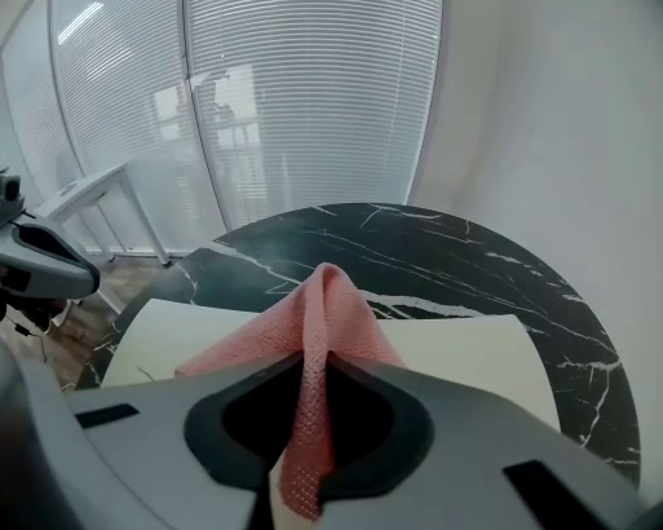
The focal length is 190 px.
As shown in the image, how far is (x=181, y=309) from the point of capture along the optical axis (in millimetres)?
128

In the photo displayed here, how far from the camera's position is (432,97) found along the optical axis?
650 mm

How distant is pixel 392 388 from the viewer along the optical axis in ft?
0.216

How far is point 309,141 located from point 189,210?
2.702ft

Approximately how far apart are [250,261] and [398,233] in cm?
24.0

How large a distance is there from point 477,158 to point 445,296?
39.53 inches

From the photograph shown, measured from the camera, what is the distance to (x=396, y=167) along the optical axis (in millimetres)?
900

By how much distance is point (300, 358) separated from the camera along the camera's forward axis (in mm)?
98

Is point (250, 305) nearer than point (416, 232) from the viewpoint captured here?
Yes

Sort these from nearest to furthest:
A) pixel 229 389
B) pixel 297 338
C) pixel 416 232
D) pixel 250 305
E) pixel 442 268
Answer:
pixel 229 389, pixel 297 338, pixel 250 305, pixel 442 268, pixel 416 232

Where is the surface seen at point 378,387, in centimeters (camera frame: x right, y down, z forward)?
(1.8, 4.7, 6.8)

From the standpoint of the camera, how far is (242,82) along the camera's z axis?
58.7 centimetres

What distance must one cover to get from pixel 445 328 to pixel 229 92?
107.1 cm

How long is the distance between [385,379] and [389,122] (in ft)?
3.289

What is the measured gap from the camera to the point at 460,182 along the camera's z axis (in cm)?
89.6

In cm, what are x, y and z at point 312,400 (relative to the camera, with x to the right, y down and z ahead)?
(-1.0, 7.4, 9.5)

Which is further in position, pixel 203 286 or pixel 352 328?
pixel 203 286

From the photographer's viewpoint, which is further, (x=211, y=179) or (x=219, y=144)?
(x=211, y=179)

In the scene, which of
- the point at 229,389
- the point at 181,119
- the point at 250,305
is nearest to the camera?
the point at 229,389

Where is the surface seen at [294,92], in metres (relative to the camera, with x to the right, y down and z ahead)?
(-0.149, -0.732, 0.647)

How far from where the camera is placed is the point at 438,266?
0.266 m

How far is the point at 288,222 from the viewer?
0.326 m
